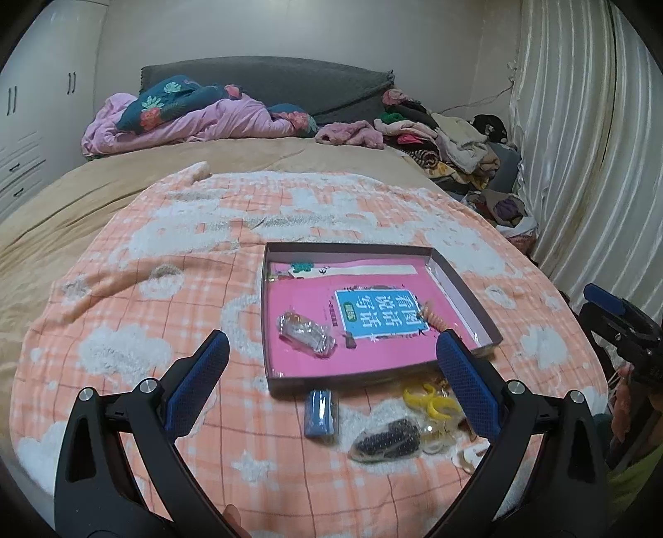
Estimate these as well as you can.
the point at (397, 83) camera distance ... 179 centimeters
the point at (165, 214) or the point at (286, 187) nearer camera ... The point at (165, 214)
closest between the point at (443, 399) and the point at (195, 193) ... The point at (443, 399)
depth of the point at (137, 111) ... 87 centimeters
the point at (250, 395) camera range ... 22 centimeters
